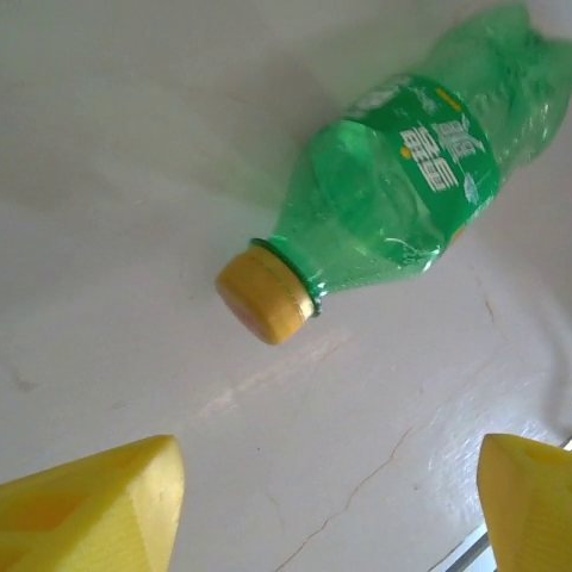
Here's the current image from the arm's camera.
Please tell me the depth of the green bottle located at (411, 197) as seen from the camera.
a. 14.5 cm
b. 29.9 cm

a

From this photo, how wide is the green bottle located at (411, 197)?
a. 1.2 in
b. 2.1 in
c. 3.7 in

b

